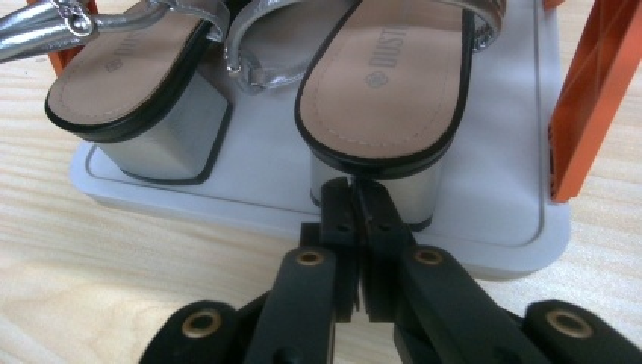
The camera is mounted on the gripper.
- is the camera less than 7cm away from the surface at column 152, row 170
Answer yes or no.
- no
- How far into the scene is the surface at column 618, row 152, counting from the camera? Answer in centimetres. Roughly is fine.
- about 14cm
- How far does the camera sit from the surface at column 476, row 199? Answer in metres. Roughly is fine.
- about 0.13m
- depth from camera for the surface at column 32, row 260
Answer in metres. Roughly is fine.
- about 0.17m
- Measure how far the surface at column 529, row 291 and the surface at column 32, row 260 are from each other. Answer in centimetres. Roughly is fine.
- about 23cm
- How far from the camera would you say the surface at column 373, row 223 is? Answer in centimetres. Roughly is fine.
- about 8cm
